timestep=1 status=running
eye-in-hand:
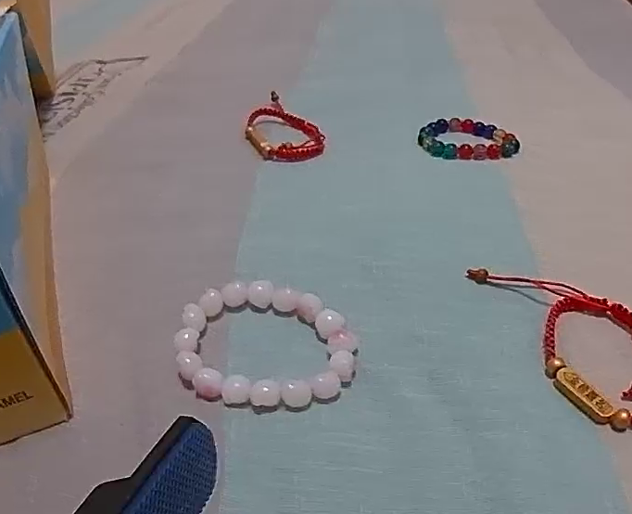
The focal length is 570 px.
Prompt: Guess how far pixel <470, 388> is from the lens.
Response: about 217 mm

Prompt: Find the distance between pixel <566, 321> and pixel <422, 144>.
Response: about 176 mm

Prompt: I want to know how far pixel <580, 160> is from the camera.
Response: about 353 mm

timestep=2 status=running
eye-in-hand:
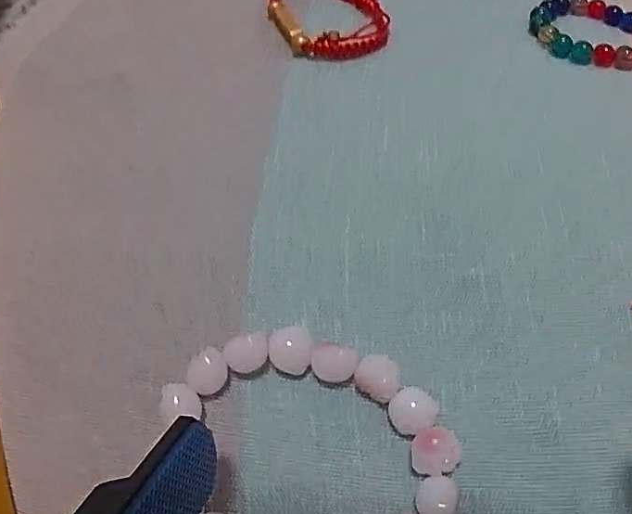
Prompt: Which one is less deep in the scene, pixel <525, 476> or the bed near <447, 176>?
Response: pixel <525, 476>

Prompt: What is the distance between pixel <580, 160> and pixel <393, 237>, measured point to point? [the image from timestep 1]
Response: about 160 mm

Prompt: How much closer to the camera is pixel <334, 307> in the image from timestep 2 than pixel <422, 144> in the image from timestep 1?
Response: 213 mm

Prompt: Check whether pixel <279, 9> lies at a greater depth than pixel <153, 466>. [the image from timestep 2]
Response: yes

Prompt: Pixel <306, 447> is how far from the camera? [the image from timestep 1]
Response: about 204 mm

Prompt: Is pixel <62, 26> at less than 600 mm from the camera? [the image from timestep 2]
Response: yes

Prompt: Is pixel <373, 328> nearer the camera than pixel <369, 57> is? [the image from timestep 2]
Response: yes

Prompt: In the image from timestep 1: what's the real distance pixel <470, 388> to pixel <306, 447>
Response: about 70 mm

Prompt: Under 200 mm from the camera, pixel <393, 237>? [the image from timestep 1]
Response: no

